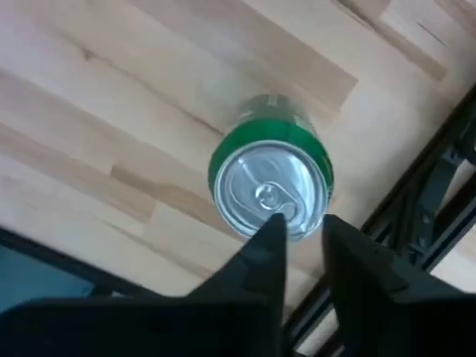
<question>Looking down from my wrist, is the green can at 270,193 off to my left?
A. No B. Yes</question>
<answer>B</answer>
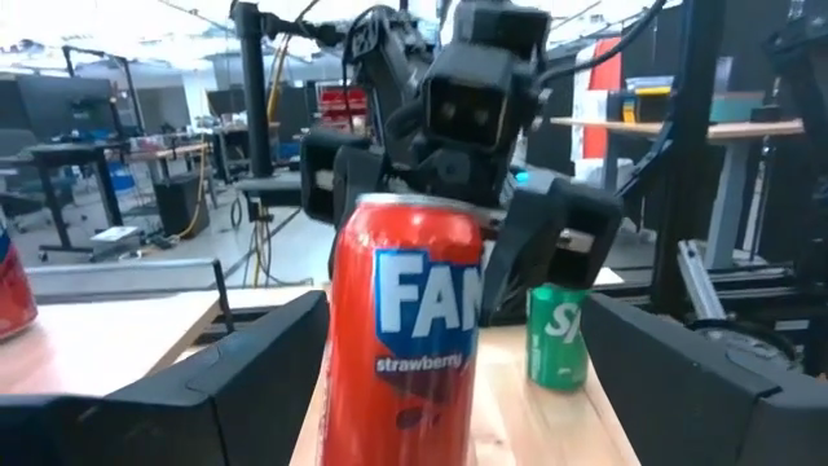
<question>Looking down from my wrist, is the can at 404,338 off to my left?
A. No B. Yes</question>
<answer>B</answer>
